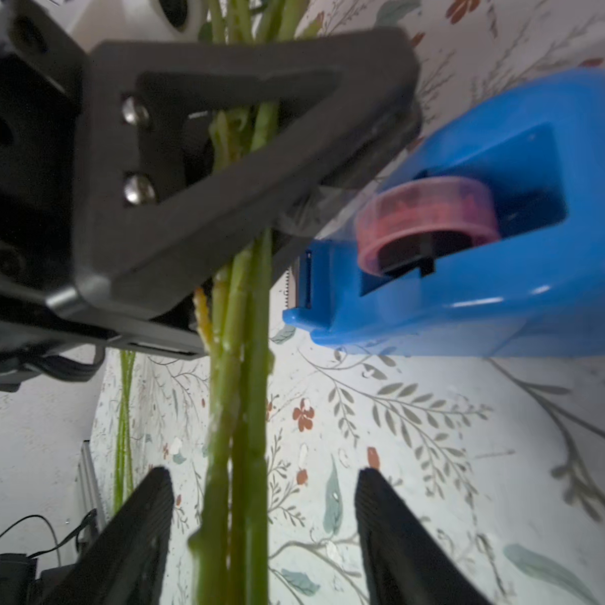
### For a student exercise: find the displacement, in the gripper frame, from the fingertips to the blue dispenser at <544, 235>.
Shift 5.8cm to the right, 6.7cm up and 0.7cm forward.

